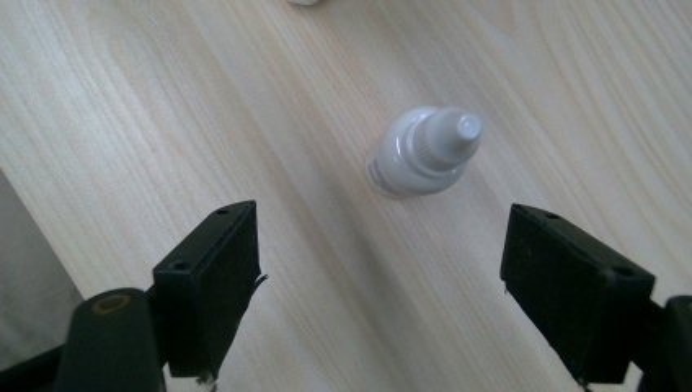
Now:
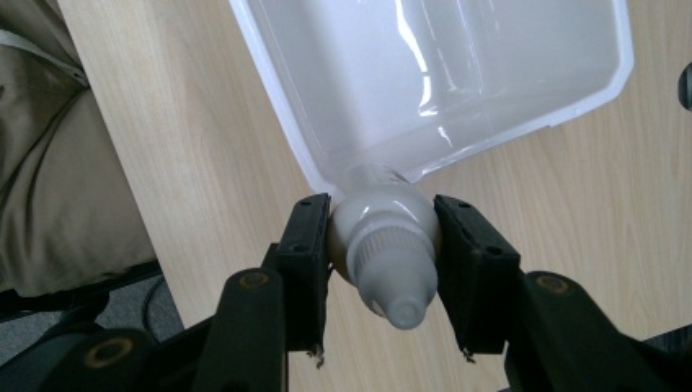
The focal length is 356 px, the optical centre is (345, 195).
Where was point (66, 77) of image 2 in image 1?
out of view
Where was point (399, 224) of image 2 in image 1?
moved
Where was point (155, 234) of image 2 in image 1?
[54, 228]
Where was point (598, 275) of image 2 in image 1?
out of view
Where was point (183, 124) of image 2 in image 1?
[59, 23]
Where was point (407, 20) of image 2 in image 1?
out of view
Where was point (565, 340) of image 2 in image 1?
on the gripper
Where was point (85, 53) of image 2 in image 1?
out of view
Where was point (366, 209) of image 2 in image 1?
moved
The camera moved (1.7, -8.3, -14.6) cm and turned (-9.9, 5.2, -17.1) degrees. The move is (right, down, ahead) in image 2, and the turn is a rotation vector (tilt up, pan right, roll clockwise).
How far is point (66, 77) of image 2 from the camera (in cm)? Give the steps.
Match in image 1: out of view, so can't triangulate
Estimated depth ≈ 37.0 cm
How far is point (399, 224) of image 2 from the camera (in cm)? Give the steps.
Match in image 1: it moved, so can't triangulate
Estimated depth ≈ 8.6 cm
